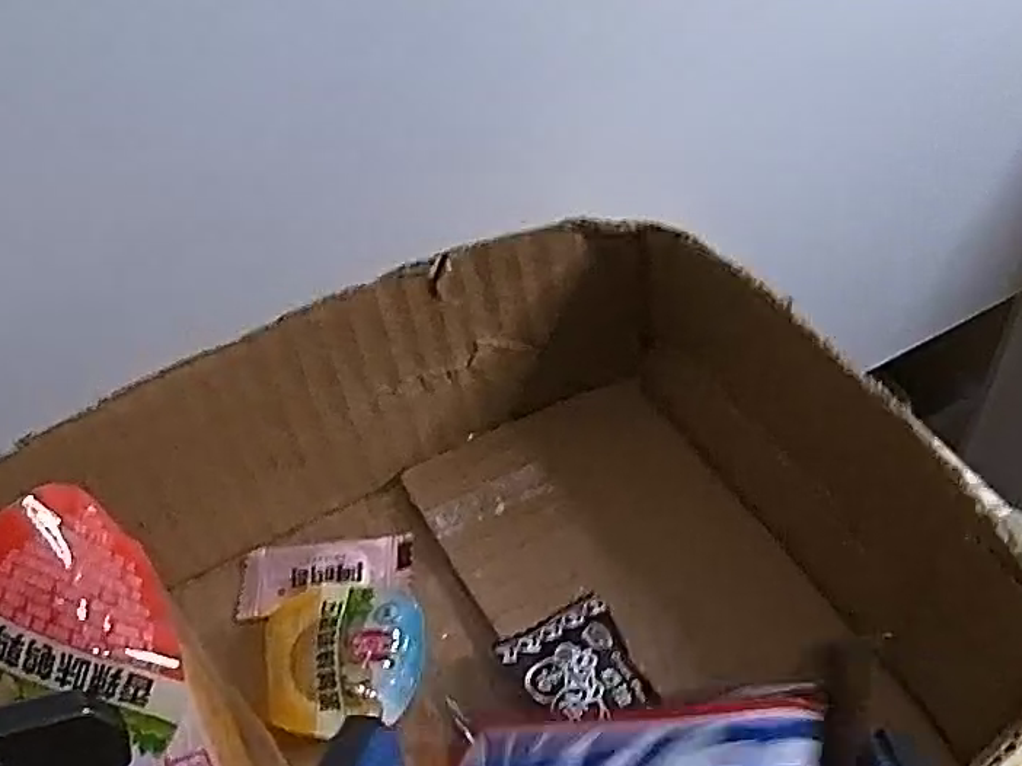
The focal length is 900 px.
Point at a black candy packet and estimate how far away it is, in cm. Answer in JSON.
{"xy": [569, 666], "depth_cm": 20.3}
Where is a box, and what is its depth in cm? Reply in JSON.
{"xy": [578, 408], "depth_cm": 26.6}
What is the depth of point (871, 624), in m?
0.22
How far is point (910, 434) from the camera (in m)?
0.18
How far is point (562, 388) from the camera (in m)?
0.26
